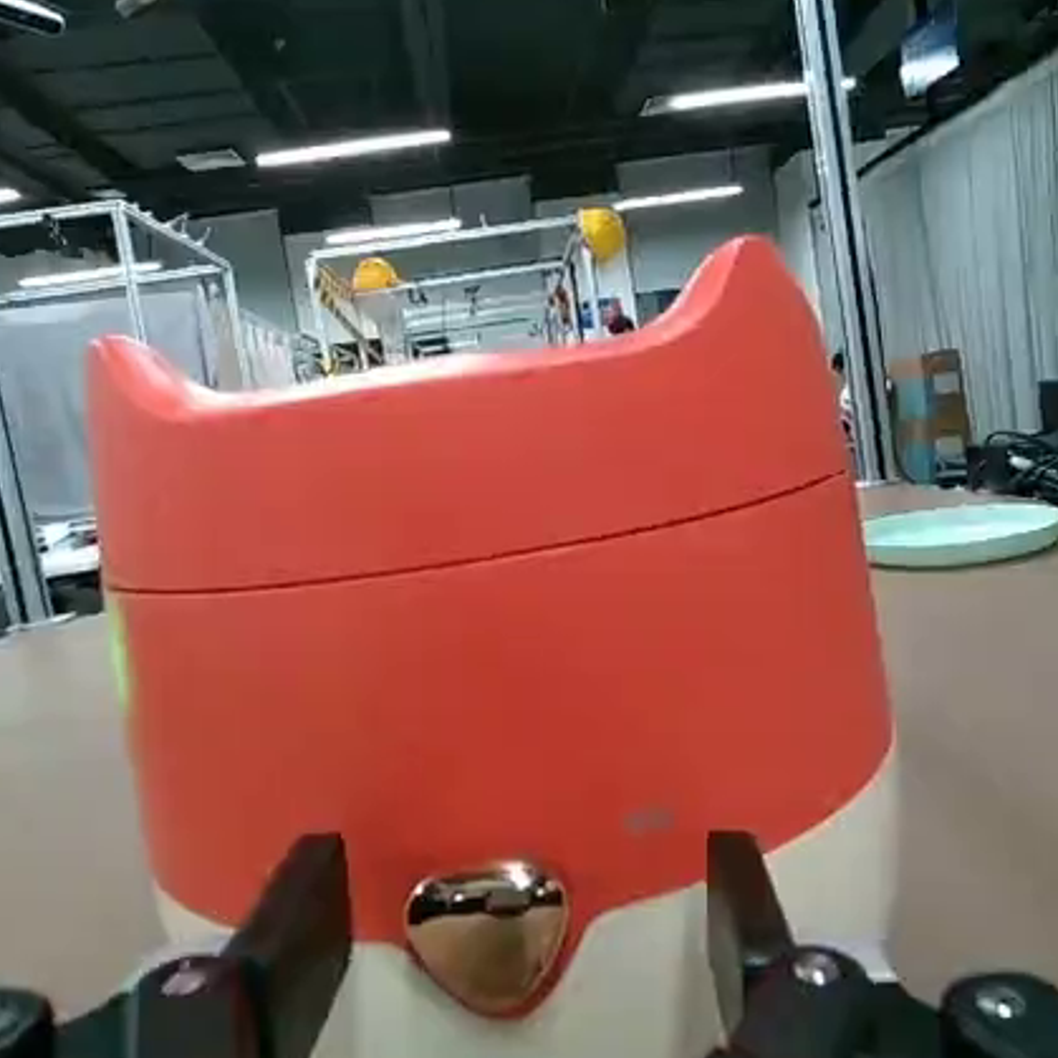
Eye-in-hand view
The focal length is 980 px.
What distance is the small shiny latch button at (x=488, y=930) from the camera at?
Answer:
~15.5 centimetres.
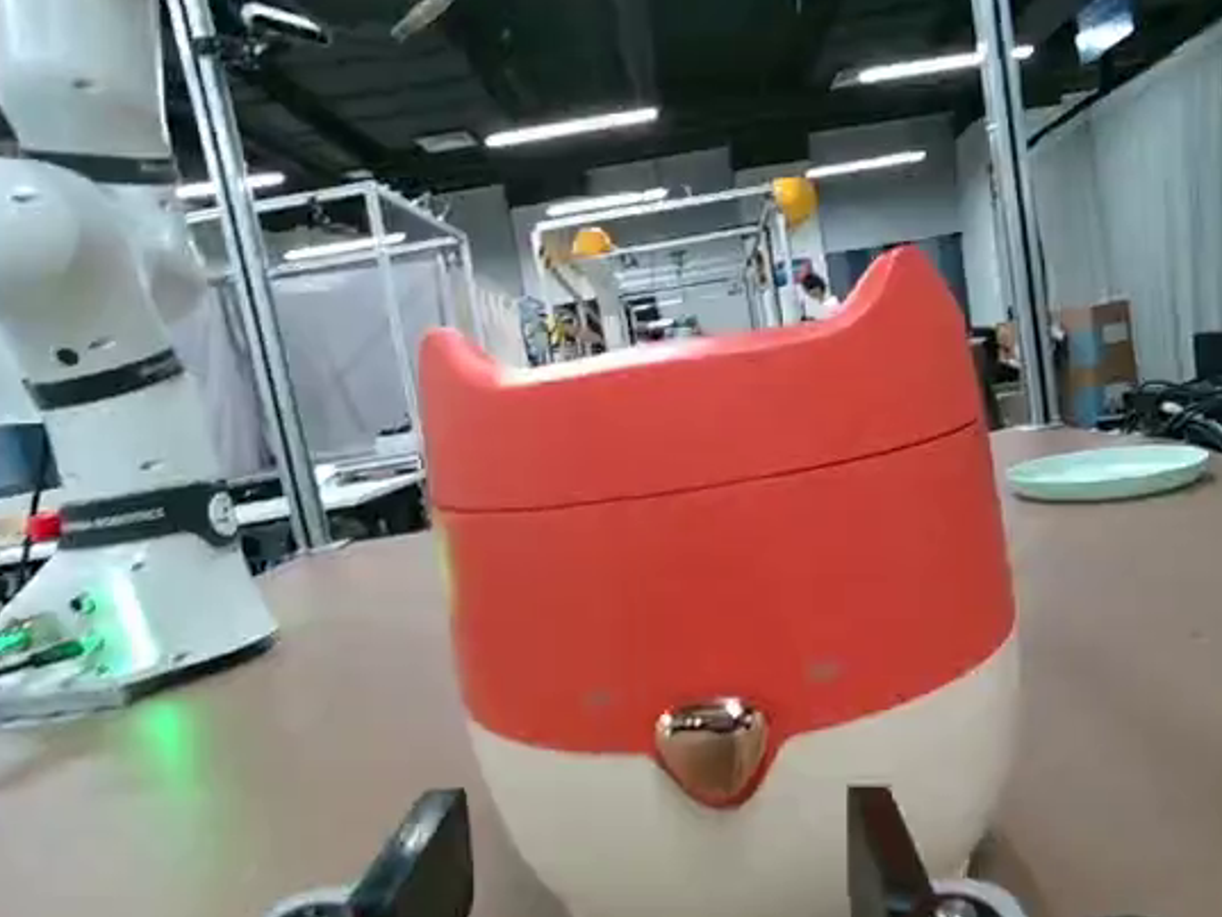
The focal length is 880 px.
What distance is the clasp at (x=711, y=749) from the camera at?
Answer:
~20.2 centimetres.
